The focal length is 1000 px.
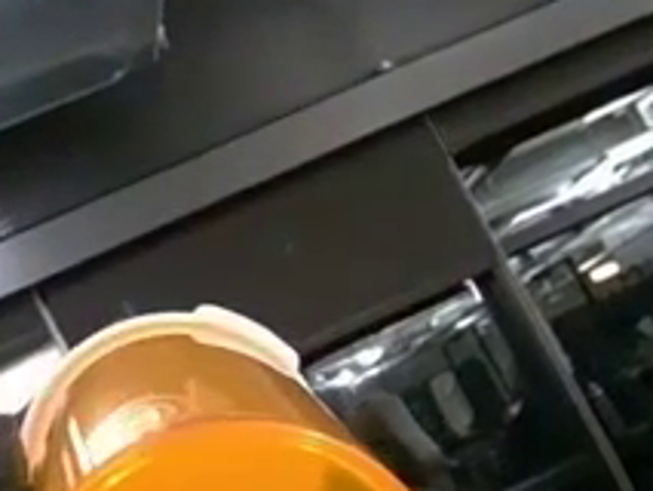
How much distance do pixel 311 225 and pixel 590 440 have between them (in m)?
1.191

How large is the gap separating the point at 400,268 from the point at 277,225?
0.453m

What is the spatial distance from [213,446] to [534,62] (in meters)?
3.808

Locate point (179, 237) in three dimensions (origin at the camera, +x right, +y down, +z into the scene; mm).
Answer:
(-518, -26, 3466)

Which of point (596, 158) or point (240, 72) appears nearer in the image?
point (240, 72)

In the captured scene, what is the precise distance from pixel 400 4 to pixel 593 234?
1.073m

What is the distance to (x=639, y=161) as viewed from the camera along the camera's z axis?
12.926 feet

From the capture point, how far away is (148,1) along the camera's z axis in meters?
3.097

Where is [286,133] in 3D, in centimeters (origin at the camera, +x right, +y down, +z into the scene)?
(-15.4, -38.3, 356.4)

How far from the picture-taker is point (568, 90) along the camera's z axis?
12.553ft

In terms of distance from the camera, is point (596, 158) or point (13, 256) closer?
point (13, 256)

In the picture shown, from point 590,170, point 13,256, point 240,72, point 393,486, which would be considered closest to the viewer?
point 393,486

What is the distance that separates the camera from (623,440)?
3.577 m

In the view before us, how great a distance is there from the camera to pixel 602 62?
3.864m

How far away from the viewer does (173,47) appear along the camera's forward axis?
354.7 cm

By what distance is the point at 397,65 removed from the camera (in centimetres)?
368.2

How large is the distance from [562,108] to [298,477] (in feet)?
12.711

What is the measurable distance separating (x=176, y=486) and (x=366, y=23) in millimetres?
3693

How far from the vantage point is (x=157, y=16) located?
318.9 cm

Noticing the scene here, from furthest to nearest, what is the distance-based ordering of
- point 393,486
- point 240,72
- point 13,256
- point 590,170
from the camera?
point 590,170, point 240,72, point 13,256, point 393,486

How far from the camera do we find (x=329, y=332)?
3504 millimetres

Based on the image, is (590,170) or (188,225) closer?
(188,225)

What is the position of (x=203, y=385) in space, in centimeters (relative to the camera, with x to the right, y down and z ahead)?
(-1.3, 1.4, 10.0)
